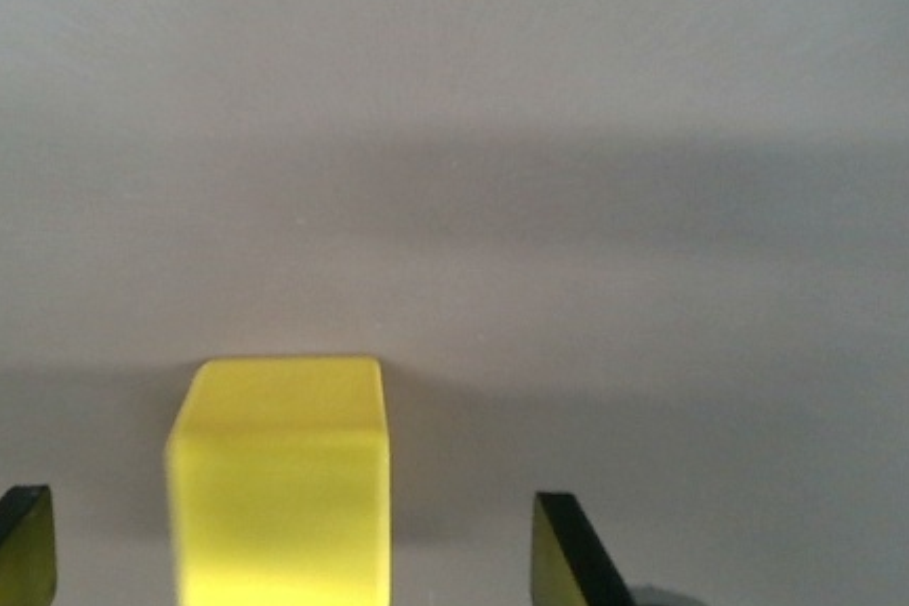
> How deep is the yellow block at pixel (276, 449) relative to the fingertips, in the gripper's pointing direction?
~22 mm
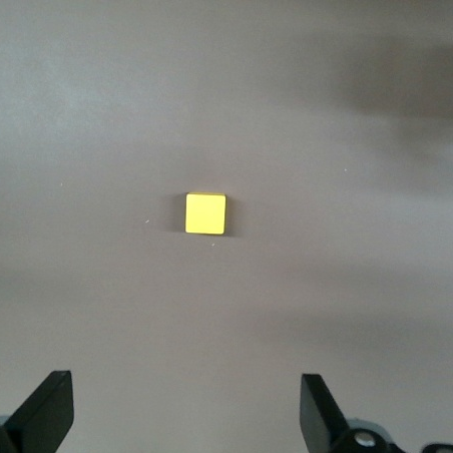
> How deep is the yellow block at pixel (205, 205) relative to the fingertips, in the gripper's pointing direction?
~349 mm
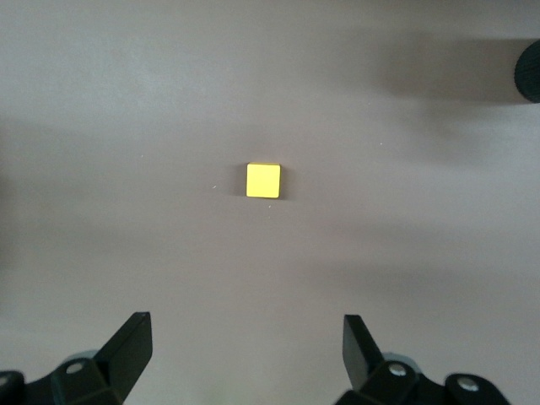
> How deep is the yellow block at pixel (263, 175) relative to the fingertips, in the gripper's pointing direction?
~349 mm
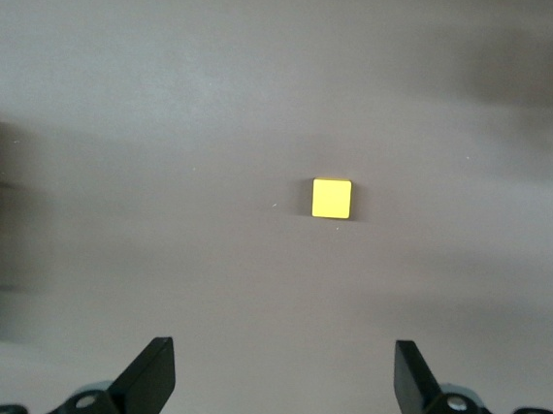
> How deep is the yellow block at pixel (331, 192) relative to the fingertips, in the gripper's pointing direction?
~348 mm
